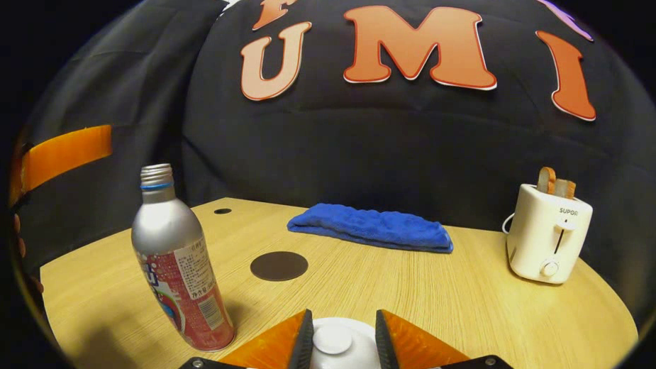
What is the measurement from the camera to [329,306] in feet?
0.80

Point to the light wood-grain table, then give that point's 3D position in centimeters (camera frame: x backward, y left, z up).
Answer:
(488,309), at (-20.1, -21.7, -18.2)

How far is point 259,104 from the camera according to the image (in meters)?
0.69

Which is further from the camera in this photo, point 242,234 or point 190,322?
point 242,234

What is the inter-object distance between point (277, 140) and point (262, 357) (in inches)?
26.37

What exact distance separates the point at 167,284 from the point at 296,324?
0.11m

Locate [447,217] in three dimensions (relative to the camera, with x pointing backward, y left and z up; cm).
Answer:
(-52.4, -30.9, -8.9)

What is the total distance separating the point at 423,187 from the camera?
1.744ft

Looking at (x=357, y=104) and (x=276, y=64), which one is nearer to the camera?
(x=357, y=104)

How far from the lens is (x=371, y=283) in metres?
0.30

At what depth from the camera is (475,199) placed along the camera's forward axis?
1.564 feet

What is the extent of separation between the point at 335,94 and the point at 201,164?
680 millimetres

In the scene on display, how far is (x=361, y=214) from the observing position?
558mm

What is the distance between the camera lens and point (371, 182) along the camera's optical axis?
0.59 meters

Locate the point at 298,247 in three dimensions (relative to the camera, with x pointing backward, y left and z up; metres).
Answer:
(-0.426, 0.060, -0.138)

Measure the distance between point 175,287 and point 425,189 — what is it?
1.798ft

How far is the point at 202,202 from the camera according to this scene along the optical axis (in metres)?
0.94

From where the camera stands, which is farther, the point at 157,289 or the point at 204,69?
the point at 204,69
